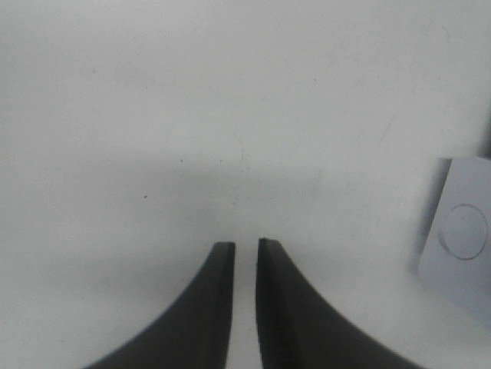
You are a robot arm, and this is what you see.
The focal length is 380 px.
Q: What's the round button at <464, 230>'s width? I need it in cm. No need to be exact. Digits only.
A: 3
Q: what is distance of the round button at <464, 230> to the camera
I need it in cm. No need to be exact. Digits only.
A: 26
